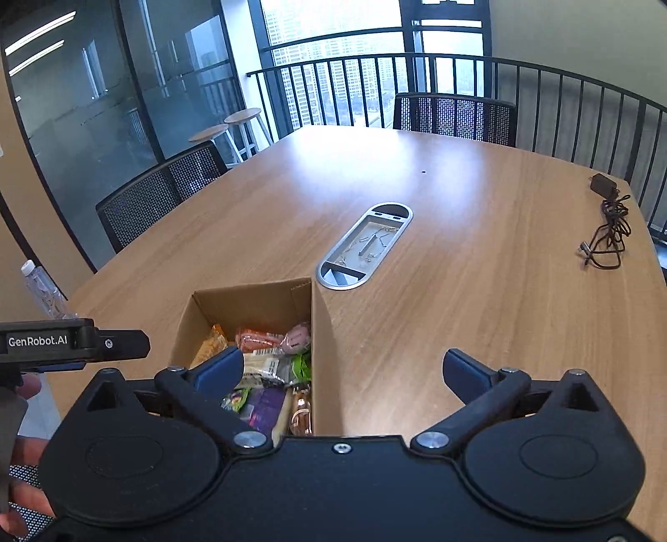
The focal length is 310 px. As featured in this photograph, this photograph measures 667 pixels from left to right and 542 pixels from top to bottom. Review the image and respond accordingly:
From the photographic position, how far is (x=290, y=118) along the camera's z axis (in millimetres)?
2180

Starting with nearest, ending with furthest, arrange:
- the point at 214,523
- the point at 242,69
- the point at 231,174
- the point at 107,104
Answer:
the point at 214,523
the point at 231,174
the point at 107,104
the point at 242,69

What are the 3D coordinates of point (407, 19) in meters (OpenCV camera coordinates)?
(0.397, -1.548, 1.370)

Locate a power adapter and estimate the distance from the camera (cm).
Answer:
(607, 225), 47.0 cm

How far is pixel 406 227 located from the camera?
1.817 feet

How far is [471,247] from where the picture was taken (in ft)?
1.60

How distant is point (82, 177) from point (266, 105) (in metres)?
1.51

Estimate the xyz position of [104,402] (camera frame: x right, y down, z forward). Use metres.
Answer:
(-0.070, 0.037, 0.066)

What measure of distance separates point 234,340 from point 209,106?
2314mm

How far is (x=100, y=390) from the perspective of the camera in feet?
0.22

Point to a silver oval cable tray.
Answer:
(365,246)

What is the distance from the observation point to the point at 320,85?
1837 millimetres

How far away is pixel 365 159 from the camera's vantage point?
2.635 feet

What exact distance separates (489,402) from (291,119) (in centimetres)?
248.8

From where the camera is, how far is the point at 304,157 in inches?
34.59

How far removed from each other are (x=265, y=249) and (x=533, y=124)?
1.54 m

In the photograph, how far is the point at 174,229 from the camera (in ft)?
2.26

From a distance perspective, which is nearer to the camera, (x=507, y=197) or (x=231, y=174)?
(x=507, y=197)

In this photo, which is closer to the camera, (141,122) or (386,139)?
(386,139)
